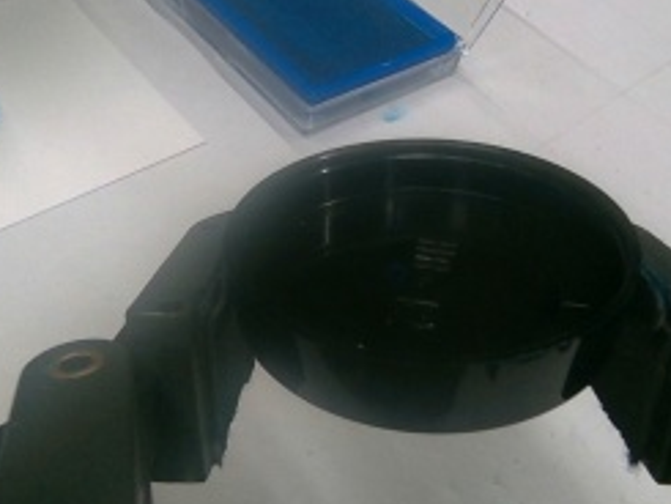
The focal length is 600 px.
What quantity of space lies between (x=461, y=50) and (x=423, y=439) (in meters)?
0.172

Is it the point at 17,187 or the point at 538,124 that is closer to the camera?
the point at 17,187

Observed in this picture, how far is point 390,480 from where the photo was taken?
151 millimetres

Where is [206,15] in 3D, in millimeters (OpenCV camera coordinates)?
(-51, -94, 236)

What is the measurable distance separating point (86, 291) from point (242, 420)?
5.7 cm

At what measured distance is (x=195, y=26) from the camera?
246 millimetres

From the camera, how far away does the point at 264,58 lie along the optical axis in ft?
0.726

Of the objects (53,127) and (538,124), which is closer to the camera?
(53,127)

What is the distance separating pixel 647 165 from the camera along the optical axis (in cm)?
24.8

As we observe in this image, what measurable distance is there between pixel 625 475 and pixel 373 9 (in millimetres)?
201

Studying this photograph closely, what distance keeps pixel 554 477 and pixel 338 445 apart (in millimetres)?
59

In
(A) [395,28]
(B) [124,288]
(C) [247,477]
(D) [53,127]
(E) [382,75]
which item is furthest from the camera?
(A) [395,28]

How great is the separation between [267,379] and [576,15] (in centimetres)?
27.3

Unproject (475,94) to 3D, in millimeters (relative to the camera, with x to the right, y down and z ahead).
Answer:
(61, -69, 256)

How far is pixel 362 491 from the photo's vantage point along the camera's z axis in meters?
0.148

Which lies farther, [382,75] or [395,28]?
[395,28]

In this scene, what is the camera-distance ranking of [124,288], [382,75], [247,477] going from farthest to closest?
[382,75], [124,288], [247,477]

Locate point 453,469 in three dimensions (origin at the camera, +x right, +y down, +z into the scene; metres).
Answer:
(0.031, 0.057, 0.155)

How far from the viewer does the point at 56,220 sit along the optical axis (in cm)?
18.0

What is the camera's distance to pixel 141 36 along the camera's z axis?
23.9 cm

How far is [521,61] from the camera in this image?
0.279 m

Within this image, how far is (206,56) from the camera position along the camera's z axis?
23.9 centimetres

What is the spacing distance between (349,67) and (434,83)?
4.7 cm
